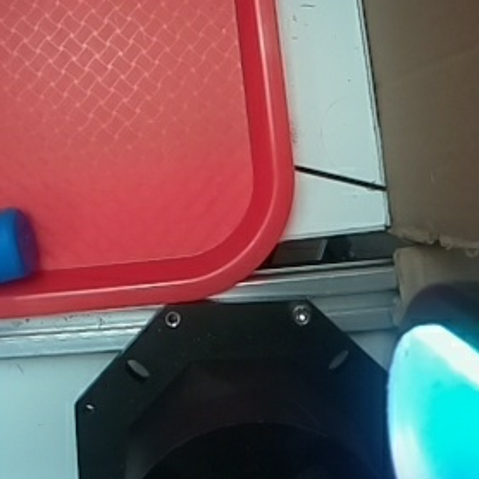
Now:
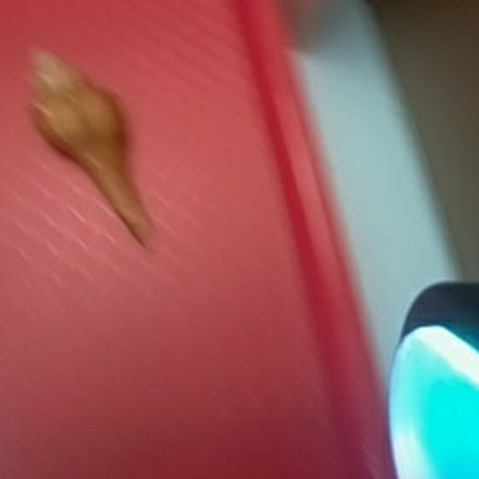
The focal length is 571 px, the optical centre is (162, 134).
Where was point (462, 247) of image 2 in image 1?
[372, 16]
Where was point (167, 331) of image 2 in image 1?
[129, 61]
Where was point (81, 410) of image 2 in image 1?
[59, 113]
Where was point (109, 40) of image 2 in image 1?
out of view
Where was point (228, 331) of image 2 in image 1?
[176, 66]
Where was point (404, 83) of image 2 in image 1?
out of view
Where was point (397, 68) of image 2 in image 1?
out of view
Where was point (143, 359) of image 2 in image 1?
[109, 80]
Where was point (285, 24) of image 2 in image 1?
out of view
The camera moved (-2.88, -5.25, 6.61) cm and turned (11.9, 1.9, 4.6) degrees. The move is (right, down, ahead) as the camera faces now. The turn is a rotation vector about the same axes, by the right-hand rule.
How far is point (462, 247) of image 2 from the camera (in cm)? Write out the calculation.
Match in image 1: (372, 16)
Lens distortion: too large to triangulate
Depth by eye ≈ 22.5 cm
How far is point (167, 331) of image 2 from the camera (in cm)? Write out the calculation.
Match in image 1: (129, 61)
Lens distortion: small
Without the rotation = (129, 61) rotated by (-11.9, -1.9, -4.6) degrees = (109, 184)
Parallax in y = 184 - 331 = -147 px
Pixels from centre = 184 - 134 = 50 px
Depth = (focal length × move down - pixels from centre × move ahead) / parallax = (571 × (-5.25) - 50 × 6.61) / (-147) = (-2997.75 - 330.5) / (-147) = -3328.25 / (-147) = 22.6 cm
